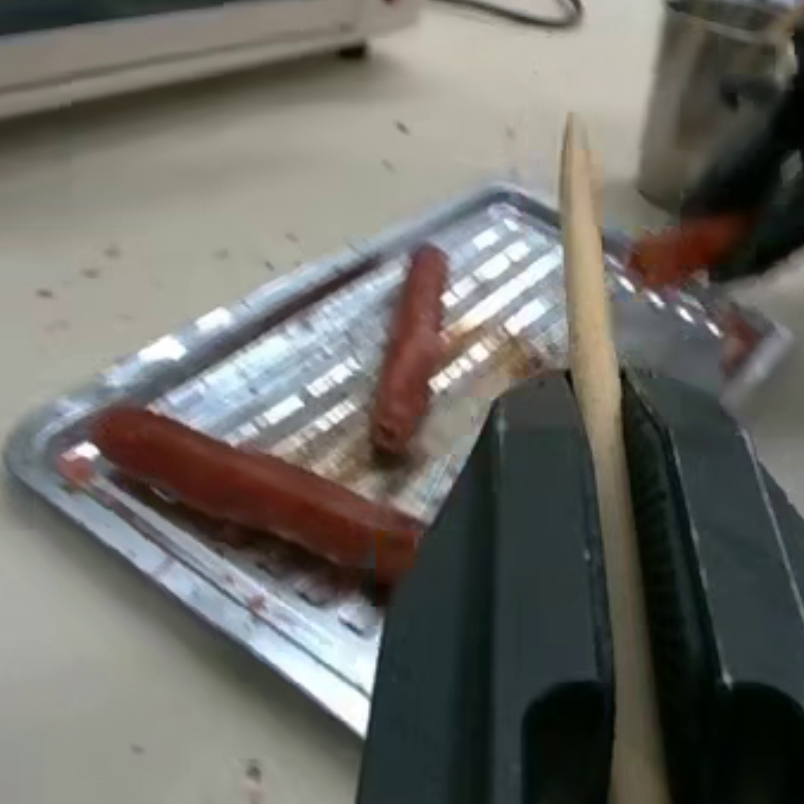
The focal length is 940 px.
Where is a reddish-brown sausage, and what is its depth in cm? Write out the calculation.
Location: (683, 250)
Endpoints: (631, 269), (750, 227)
Apparent size = √((750 − 631)² + (269 − 227)²) = 126 px
Physical size ≈ 4.2 cm
Depth = focal length × physical size ÷ apparent size = 940 × 4.2 ÷ 126 = 31.3 cm
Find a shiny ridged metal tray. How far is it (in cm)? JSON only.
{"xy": [272, 374], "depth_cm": 27.3}
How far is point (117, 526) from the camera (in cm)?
21.4
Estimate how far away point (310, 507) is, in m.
0.21
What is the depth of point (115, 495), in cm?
22.2
